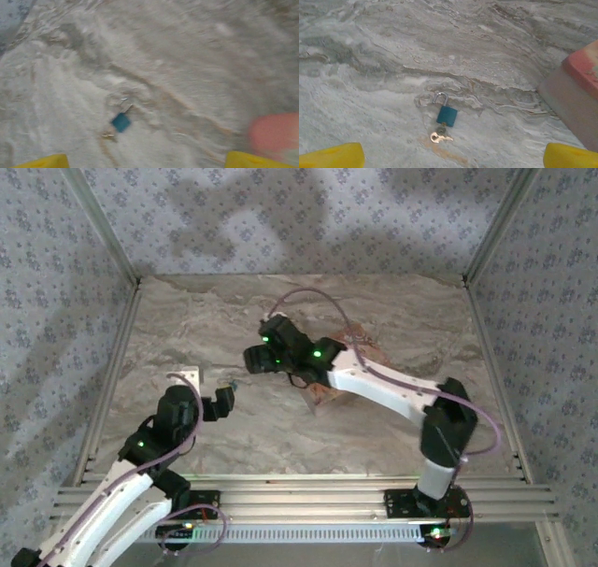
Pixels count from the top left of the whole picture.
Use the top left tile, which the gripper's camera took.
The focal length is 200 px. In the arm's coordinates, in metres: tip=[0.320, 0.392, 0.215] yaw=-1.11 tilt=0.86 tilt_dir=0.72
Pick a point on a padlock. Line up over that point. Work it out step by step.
Padlock: pixel (121, 121)
Spot straight below the gripper: (187, 164)
Gap right in the picture ≈ -0.095 m
Gap up in the picture ≈ 0.065 m
Picture right, in the arm's axes = (cos(yaw), sin(yaw)) = (cos(-1.11), sin(-1.11)) = (0.445, -0.896)
Picture up, in the arm's axes = (-sin(yaw), cos(yaw)) = (0.896, 0.445)
Move = gap right × picture right + gap up × picture up = -0.095 × (0.445, -0.896) + 0.065 × (0.896, 0.445) = (0.016, 0.114) m
Goal = tip + move = (0.320, 0.392) + (0.016, 0.114) = (0.336, 0.506) m
Distance to move = √(0.016² + 0.114²) = 0.115 m
Lined up already (within 0.02 m)? 0.115 ≥ 0.02, so no
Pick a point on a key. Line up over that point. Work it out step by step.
Key: pixel (108, 136)
Spot straight below the gripper: (187, 164)
Gap right in the picture ≈ -0.119 m
Gap up in the picture ≈ 0.046 m
Picture right, in the arm's axes = (cos(yaw), sin(yaw)) = (cos(-1.11), sin(-1.11)) = (0.445, -0.896)
Picture up, in the arm's axes = (-sin(yaw), cos(yaw)) = (0.896, 0.445)
Move = gap right × picture right + gap up × picture up = -0.119 × (0.445, -0.896) + 0.046 × (0.896, 0.445) = (-0.012, 0.127) m
Goal = tip + move = (0.320, 0.392) + (-0.012, 0.127) = (0.308, 0.519) m
Distance to move = √((-0.012)² + 0.127²) = 0.128 m
Lined up already (within 0.02 m)? 0.128 ≥ 0.02, so no
